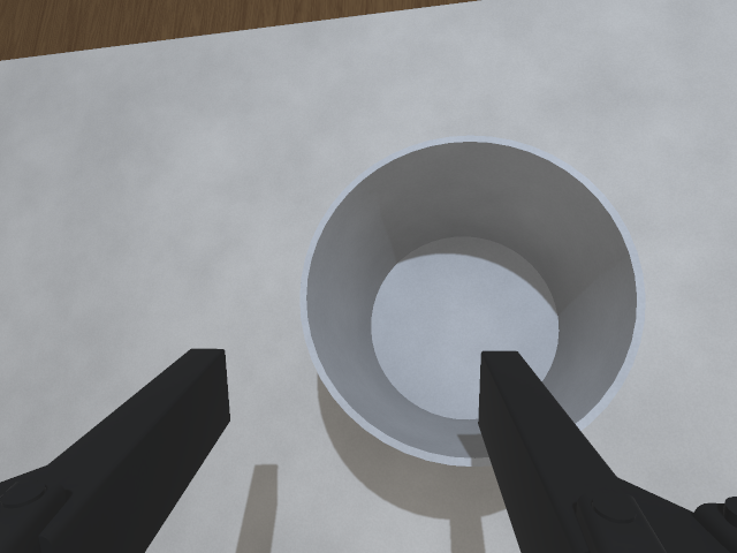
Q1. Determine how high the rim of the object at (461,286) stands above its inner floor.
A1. 0.068m

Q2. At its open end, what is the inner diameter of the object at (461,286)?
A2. 0.095m

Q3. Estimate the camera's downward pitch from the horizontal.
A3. 72°

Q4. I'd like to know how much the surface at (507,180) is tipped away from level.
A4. 83°

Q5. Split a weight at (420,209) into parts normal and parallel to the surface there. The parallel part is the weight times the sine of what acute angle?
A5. 83°

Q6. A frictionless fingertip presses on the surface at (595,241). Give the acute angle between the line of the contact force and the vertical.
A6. 83°

